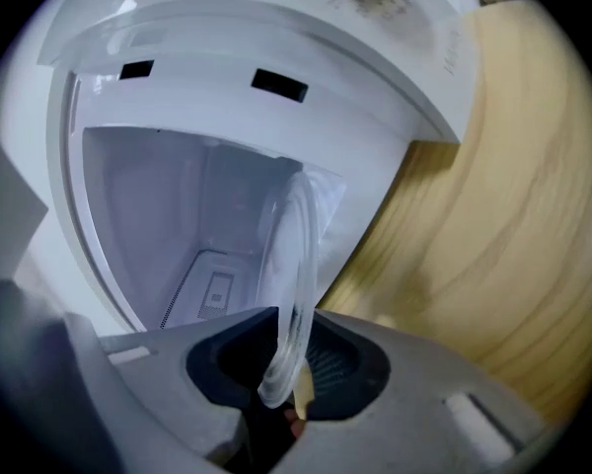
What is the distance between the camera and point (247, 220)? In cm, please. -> 35.3
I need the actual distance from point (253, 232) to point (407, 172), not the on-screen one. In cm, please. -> 34.3
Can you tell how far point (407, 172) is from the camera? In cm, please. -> 8.8
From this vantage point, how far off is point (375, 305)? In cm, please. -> 9.8
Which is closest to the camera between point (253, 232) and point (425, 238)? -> point (425, 238)
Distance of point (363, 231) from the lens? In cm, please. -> 10.0
